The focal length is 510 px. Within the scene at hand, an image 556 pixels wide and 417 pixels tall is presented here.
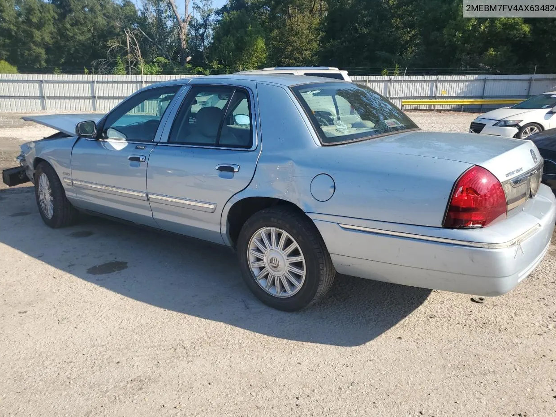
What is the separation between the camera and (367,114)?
398 centimetres

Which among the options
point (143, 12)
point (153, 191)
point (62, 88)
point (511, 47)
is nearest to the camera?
point (153, 191)

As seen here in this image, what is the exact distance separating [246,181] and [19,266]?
7.96 ft

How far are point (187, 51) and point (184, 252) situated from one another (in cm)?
3901

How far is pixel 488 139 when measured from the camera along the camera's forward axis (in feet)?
11.8

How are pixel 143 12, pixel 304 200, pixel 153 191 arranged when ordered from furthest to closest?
1. pixel 143 12
2. pixel 153 191
3. pixel 304 200

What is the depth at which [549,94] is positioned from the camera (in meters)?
12.8

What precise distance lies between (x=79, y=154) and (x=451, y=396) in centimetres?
400

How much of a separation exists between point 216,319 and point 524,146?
245cm

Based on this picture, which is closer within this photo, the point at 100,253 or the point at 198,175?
the point at 198,175

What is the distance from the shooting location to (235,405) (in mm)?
2661

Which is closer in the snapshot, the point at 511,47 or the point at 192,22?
the point at 511,47

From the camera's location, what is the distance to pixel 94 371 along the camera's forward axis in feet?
9.78

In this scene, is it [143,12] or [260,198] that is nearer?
[260,198]

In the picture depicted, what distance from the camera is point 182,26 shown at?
40609 mm

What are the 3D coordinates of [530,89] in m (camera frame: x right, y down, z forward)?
(13.18, -6.19, 26.34)

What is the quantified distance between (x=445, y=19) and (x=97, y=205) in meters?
36.6

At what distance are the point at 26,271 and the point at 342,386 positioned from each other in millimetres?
3114

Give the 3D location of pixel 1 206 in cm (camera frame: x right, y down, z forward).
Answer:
(-367, -3, 674)

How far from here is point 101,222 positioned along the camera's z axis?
5.95 meters

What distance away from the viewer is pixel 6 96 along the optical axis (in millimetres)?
21922

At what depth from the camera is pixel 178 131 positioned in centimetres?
422

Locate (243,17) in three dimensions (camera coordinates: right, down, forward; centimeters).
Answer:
(-262, -1449, 3849)
